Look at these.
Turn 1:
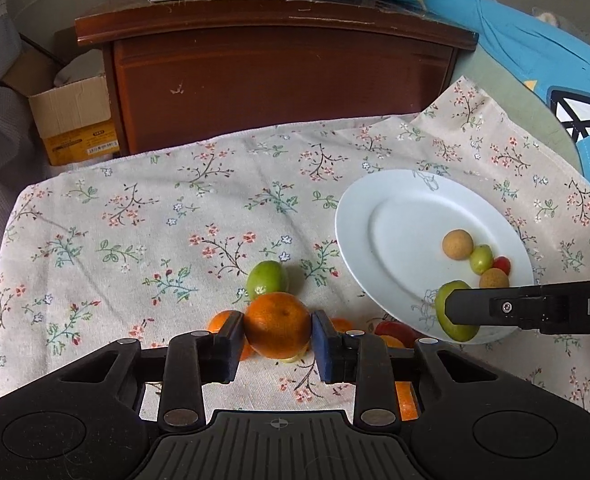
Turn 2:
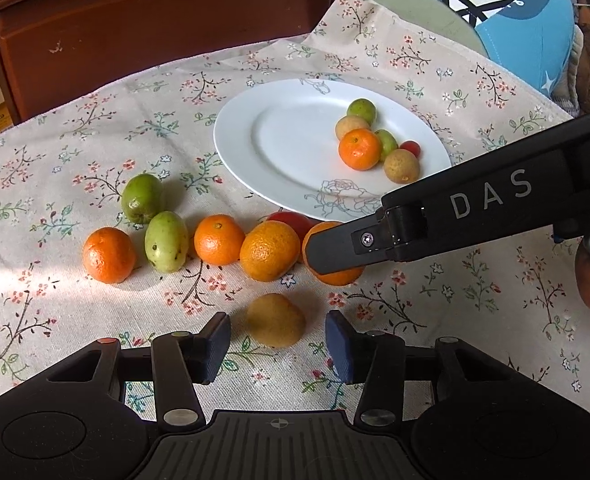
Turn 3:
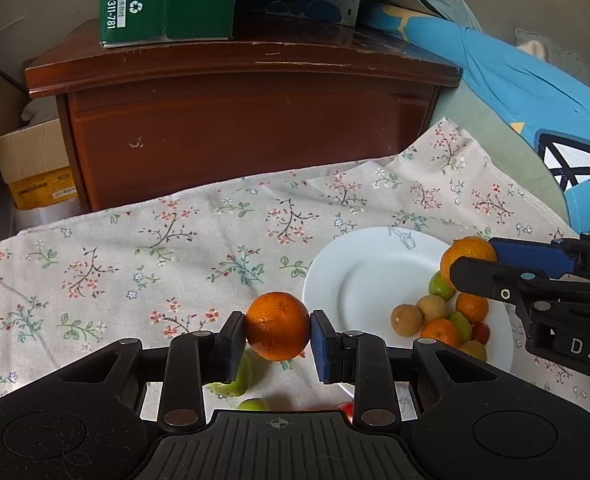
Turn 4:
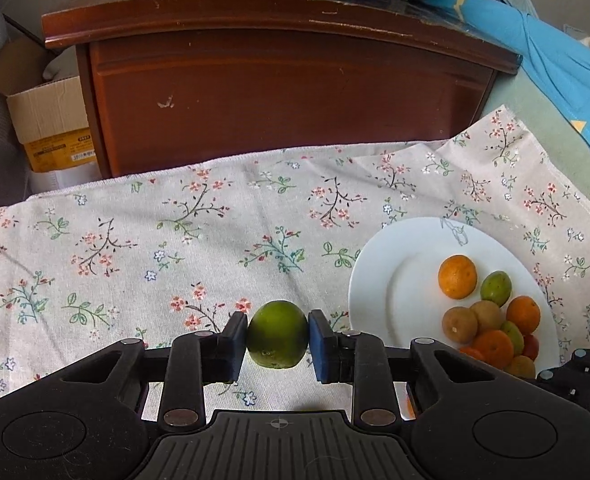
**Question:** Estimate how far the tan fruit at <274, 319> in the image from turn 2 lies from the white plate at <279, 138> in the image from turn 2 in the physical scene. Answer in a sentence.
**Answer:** As the crow flies, the white plate at <279, 138> in the image from turn 2 to the tan fruit at <274, 319> in the image from turn 2 is 17.0 cm.

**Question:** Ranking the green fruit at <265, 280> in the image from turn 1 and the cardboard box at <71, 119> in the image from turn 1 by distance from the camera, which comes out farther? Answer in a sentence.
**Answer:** Of the two, the green fruit at <265, 280> in the image from turn 1 and the cardboard box at <71, 119> in the image from turn 1, the farther is the cardboard box.

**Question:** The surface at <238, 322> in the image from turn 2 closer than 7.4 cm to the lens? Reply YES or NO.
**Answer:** NO.

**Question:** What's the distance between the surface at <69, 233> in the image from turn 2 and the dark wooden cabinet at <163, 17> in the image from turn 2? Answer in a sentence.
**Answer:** A straight line from the surface at <69, 233> in the image from turn 2 to the dark wooden cabinet at <163, 17> in the image from turn 2 would be 26.3 cm long.

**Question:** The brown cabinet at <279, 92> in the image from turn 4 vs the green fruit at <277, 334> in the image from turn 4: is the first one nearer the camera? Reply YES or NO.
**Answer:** NO.

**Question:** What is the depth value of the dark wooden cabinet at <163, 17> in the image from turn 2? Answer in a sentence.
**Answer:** The distance between the camera and the dark wooden cabinet at <163, 17> in the image from turn 2 comes out to 29.3 cm.

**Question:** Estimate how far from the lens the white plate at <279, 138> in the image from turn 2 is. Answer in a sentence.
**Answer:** Relative to the camera, the white plate at <279, 138> in the image from turn 2 sits at a depth of 27.4 cm.

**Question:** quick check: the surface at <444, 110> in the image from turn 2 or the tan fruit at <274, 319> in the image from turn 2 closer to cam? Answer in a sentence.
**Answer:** Between the surface at <444, 110> in the image from turn 2 and the tan fruit at <274, 319> in the image from turn 2, the lens is nearest to the tan fruit at <274, 319> in the image from turn 2.

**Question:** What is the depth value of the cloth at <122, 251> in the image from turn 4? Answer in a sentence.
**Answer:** The camera depth at the cloth at <122, 251> in the image from turn 4 is 23.5 cm.

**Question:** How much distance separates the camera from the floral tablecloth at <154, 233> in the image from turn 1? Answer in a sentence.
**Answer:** The camera sees the floral tablecloth at <154, 233> in the image from turn 1 at a depth of 26.9 cm.

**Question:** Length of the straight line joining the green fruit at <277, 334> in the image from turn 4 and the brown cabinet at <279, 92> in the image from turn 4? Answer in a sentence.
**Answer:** The estimated distance from the brown cabinet at <279, 92> in the image from turn 4 to the green fruit at <277, 334> in the image from turn 4 is 22.7 cm.

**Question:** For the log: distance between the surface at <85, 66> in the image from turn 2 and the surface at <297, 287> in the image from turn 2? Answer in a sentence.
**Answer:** A straight line from the surface at <85, 66> in the image from turn 2 to the surface at <297, 287> in the image from turn 2 would be 32.6 cm long.

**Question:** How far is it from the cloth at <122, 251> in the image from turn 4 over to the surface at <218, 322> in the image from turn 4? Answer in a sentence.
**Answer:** The Euclidean distance from the cloth at <122, 251> in the image from turn 4 to the surface at <218, 322> in the image from turn 4 measures 9.7 cm.

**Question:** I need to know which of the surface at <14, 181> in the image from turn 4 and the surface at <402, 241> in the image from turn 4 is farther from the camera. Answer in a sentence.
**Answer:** Given the surface at <14, 181> in the image from turn 4 and the surface at <402, 241> in the image from turn 4, the farther one from the lens is the surface at <14, 181> in the image from turn 4.

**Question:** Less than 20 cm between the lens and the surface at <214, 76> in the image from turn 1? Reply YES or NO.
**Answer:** NO.

